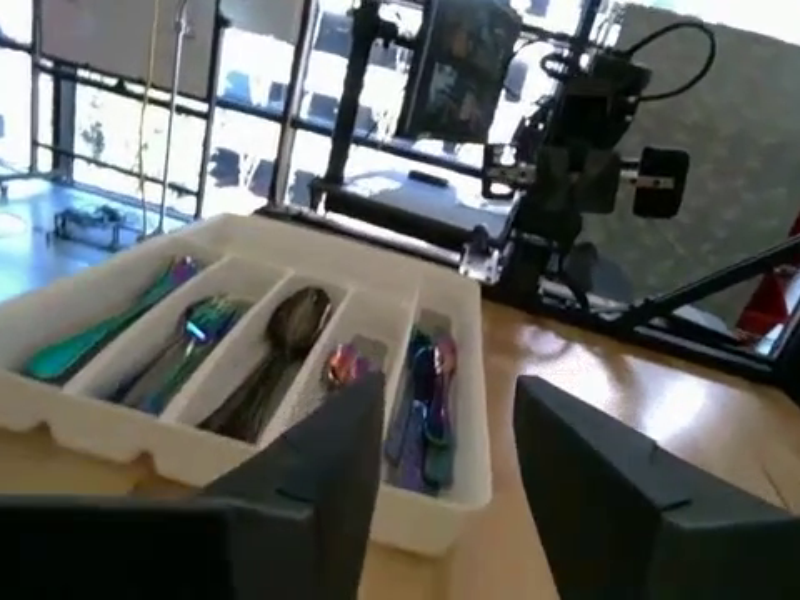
From the fingertips, the distance to the dark spoon at (x=239, y=419) comes to 247 mm.
